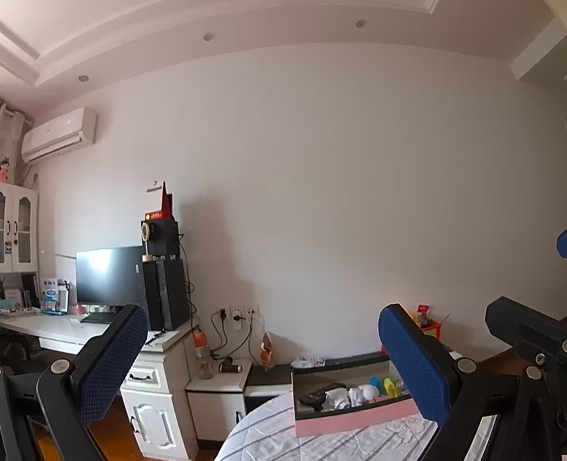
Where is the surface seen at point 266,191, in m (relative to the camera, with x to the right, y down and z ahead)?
(-0.103, -0.233, 1.648)

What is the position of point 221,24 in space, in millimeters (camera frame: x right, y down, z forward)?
(-376, -1350, 1433)

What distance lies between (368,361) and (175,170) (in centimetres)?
154.4

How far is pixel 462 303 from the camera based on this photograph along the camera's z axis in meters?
1.56

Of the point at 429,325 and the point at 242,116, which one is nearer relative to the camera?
the point at 429,325

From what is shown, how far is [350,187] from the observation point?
1648mm

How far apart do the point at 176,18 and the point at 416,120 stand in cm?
176.7

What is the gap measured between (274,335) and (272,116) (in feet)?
4.44

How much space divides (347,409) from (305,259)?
1162mm

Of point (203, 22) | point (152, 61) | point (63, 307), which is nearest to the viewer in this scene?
point (203, 22)

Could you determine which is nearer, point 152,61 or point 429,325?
point 429,325

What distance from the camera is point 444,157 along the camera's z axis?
1670 mm

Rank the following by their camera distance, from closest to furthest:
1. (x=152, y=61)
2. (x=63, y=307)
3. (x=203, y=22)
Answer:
1. (x=203, y=22)
2. (x=63, y=307)
3. (x=152, y=61)

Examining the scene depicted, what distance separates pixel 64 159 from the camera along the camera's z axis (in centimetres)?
170.6

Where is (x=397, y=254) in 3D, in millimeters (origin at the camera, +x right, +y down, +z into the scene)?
(694, 149, 1603)

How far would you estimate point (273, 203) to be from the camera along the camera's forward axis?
5.378ft

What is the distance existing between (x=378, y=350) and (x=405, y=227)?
0.77 metres

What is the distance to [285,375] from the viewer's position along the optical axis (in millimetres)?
1366

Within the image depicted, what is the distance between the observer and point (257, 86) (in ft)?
5.68

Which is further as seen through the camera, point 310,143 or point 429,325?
point 310,143

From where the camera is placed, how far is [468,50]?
168.2cm

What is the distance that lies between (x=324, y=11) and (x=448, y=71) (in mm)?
1160

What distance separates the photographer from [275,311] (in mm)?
1573
